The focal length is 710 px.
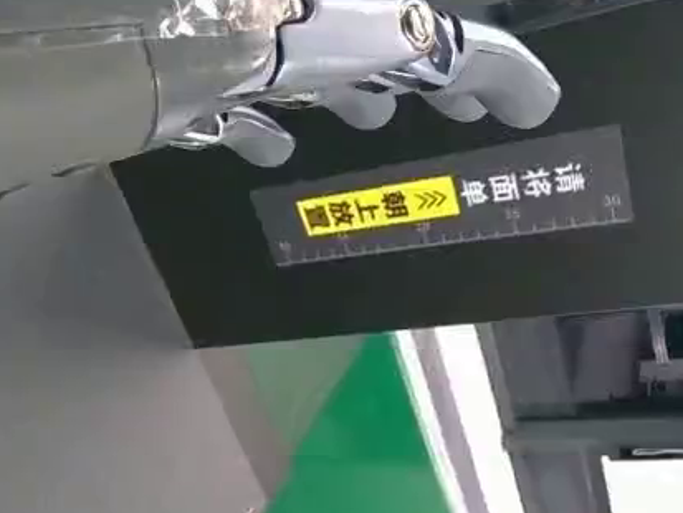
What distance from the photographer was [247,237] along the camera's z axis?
1.421 ft

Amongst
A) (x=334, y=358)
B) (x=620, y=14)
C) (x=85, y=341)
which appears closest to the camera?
(x=620, y=14)

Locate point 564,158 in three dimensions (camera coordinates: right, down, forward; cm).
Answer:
(10.7, -4.7, 33.7)

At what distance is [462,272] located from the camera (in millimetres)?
387

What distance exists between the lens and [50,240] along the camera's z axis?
0.404m

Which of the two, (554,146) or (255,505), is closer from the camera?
(554,146)

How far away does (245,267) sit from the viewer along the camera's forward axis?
1.452ft

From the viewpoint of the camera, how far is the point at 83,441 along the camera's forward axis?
15.84 inches

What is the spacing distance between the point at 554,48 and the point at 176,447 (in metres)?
0.336

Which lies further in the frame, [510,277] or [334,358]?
[334,358]

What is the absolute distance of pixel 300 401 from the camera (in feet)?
2.073

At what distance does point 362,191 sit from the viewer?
1.273 feet

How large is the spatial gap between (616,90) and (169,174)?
0.845 ft

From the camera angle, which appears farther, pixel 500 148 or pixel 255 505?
pixel 255 505

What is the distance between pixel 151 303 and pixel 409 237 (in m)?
0.184

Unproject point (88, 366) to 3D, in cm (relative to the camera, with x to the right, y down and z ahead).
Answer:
(-14.6, 6.4, 41.4)

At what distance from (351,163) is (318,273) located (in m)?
0.075

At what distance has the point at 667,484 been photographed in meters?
2.599

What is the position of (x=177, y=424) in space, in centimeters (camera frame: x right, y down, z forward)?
(-10.9, 11.3, 47.4)

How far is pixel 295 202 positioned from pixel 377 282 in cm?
6.5

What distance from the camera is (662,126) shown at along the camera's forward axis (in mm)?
314

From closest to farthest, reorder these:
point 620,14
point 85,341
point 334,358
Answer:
point 620,14
point 85,341
point 334,358

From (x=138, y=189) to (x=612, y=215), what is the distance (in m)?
0.282
